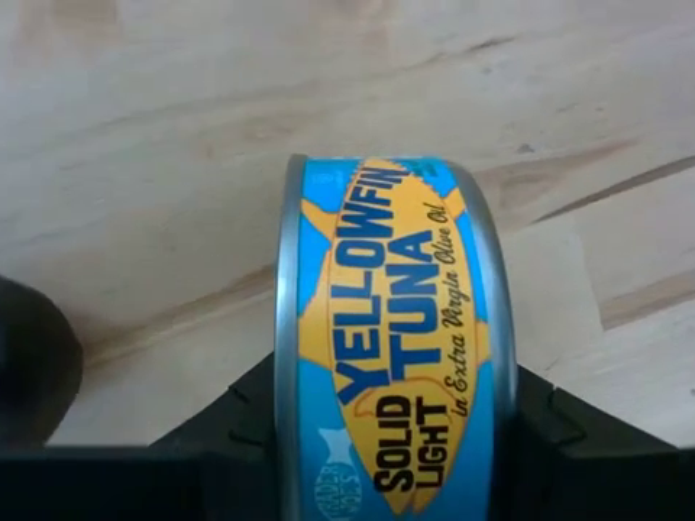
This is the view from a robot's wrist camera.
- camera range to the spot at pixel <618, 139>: 5.9 inches
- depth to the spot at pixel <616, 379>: 6.4 inches
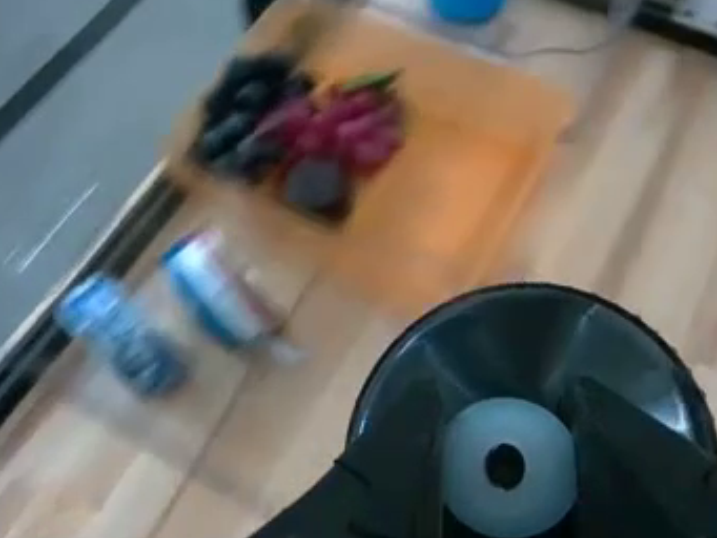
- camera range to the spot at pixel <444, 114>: 22.4 inches
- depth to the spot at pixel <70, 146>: 68.5 inches
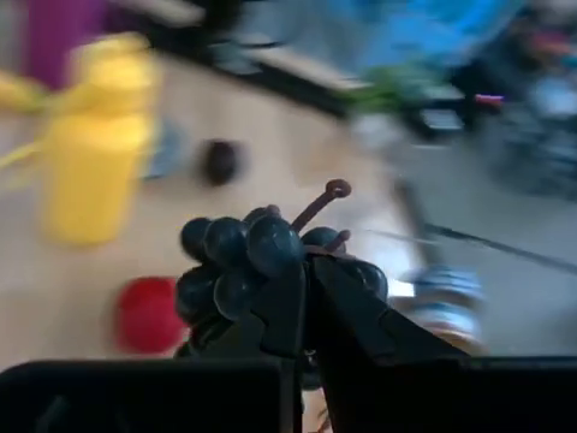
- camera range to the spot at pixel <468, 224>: 102.2 inches
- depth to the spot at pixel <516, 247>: 106.9 inches
